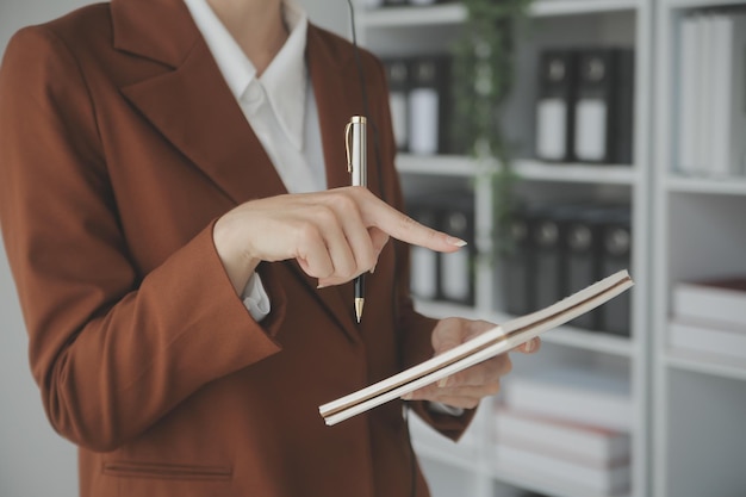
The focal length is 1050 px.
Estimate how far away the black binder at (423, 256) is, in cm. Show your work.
Edge pixels: (422, 203), (422, 299)
Physical size ≈ 28.8 cm
Size in the image = 299 − 203 = 96 px
Depth = focal length × physical size / size in the image = 1050 × 28.8 / 96 = 315.0 cm
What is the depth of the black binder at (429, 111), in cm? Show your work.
Edge pixels: (429, 56), (429, 154)
Physical size ≈ 28.8 cm
Size in the image = 154 − 56 = 98 px
Depth = focal length × physical size / size in the image = 1050 × 28.8 / 98 = 308.6 cm
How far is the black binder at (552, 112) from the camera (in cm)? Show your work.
Edge pixels: (555, 50), (552, 160)
Physical size ≈ 28.7 cm
Size in the image = √((555 − 552)² + (160 − 50)²) = 110 px
Depth = focal length × physical size / size in the image = 1050 × 28.7 / 110 = 274.0 cm
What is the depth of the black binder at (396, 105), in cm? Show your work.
Edge pixels: (393, 59), (406, 150)
Physical size ≈ 27.3 cm
Size in the image = √((406 − 393)² + (150 − 59)²) = 92 px
Depth = focal length × physical size / size in the image = 1050 × 27.3 / 92 = 311.6 cm
